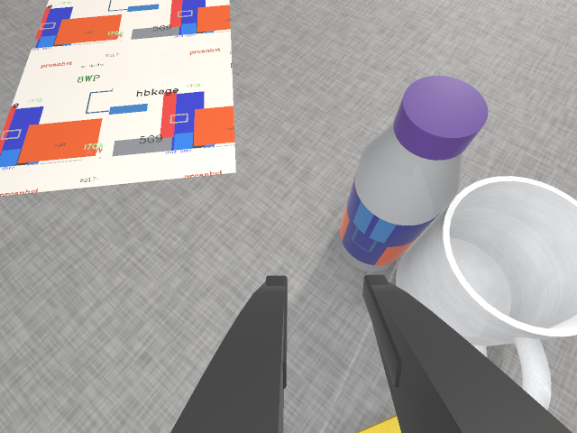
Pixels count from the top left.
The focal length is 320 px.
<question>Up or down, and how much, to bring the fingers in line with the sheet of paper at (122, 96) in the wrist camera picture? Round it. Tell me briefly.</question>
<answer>You need 5 cm up.</answer>
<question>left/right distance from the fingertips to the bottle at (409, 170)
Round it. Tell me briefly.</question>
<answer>Maybe 4 cm to the right.</answer>
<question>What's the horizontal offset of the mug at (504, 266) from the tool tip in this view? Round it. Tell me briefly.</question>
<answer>14 cm to the right, roughly.</answer>
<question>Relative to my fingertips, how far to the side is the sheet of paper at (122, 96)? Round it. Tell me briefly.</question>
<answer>17 cm to the left.</answer>
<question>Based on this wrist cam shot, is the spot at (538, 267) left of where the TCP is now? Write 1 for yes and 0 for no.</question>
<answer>0</answer>
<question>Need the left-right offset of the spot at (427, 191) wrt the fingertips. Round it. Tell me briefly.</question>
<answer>It's 5 cm to the right.</answer>
